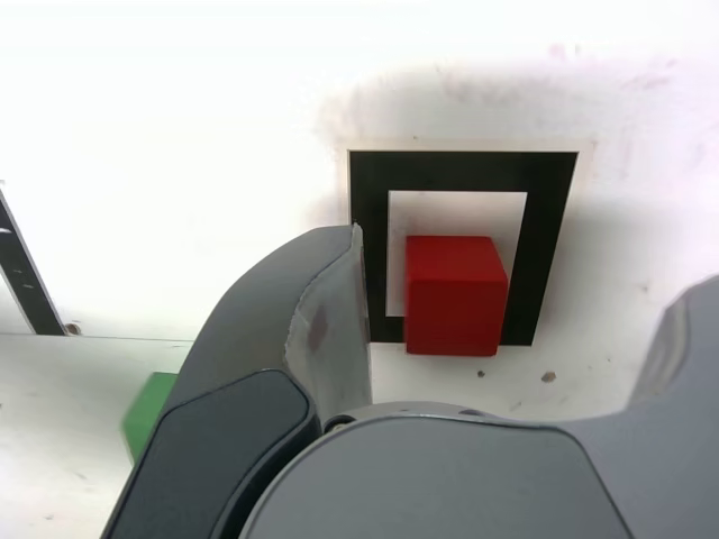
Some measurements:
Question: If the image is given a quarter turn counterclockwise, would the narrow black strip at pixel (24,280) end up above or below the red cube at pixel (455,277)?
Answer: below

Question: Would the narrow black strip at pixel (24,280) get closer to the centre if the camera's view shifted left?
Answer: yes

